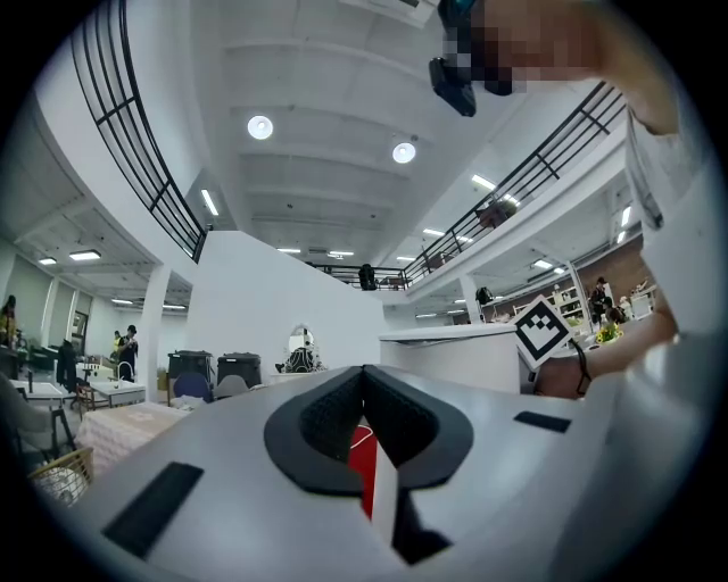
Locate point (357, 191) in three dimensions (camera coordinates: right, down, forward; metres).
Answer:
(-0.178, -3.348, 5.468)

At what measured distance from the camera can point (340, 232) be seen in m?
7.338

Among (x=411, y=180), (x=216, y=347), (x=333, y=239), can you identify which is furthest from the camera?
(x=333, y=239)

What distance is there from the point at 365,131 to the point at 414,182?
7.572 feet

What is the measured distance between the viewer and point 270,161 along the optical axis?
395.7cm

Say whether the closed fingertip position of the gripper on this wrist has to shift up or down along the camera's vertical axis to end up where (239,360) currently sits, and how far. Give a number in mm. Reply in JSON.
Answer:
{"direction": "down", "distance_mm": 916}

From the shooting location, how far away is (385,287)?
6.233 m

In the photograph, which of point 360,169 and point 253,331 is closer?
point 253,331

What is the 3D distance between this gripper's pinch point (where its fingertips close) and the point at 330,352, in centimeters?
313.0

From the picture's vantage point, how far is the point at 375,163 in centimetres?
449.0

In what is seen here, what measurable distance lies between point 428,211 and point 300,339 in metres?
5.104

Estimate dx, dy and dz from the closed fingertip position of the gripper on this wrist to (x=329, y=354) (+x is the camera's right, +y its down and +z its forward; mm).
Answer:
(-615, 1144, 2841)

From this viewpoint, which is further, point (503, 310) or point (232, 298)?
point (503, 310)

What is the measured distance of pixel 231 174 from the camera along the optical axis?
11.780 ft

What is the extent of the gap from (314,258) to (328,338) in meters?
6.324

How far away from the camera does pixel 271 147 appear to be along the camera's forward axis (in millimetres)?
3543

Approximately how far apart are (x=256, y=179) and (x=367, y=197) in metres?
3.791

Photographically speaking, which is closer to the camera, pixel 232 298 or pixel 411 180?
pixel 232 298

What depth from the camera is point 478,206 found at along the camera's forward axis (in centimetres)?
331.5

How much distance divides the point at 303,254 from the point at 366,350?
21.364 feet

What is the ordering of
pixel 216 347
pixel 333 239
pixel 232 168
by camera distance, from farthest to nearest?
pixel 333 239 > pixel 232 168 > pixel 216 347

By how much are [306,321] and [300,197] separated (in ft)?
15.008

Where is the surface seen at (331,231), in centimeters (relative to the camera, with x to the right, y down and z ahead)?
(-136.5, -248.1, 719.8)

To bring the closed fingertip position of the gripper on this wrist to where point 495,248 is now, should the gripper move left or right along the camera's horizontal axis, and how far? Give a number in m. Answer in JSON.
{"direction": "right", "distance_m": 2.592}

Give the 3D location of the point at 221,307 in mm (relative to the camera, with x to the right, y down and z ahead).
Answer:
(-2545, 351, 2560)

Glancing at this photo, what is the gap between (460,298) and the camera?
20.626ft

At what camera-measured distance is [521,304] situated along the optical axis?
5983 mm
